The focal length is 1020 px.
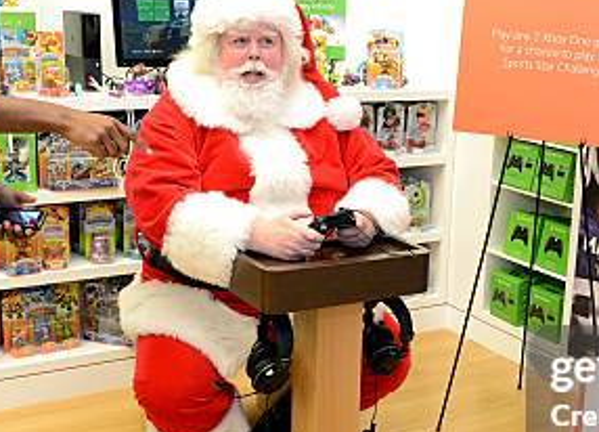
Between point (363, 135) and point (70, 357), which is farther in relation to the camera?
point (70, 357)

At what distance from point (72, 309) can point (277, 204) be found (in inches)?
49.5

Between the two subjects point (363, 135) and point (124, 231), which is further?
point (124, 231)

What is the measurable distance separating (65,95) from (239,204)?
1.12m

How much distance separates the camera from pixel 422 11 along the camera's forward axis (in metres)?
4.24

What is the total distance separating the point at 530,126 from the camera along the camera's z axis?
310 cm

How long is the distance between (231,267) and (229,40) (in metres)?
0.62

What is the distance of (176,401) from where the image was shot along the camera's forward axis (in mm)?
2653

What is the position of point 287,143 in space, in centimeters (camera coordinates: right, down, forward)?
(-3, -19, 273)

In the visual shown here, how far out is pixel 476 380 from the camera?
377 centimetres

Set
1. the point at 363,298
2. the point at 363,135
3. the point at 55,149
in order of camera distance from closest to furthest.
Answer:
the point at 363,298
the point at 363,135
the point at 55,149

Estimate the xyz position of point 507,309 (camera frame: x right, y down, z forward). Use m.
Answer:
(0.83, 0.37, 3.99)

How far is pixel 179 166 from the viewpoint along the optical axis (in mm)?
2641

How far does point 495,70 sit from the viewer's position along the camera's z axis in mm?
3162

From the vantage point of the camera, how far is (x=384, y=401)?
3589mm

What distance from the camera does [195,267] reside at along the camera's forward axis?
2531 mm

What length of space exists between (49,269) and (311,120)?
1.22 m

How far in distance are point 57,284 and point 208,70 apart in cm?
120

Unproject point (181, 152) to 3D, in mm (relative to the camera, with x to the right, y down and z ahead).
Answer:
(-298, -162, 2651)

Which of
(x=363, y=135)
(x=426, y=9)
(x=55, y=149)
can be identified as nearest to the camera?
(x=363, y=135)

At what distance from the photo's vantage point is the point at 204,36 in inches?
108

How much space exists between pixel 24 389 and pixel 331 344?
4.74ft

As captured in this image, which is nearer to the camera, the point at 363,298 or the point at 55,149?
the point at 363,298
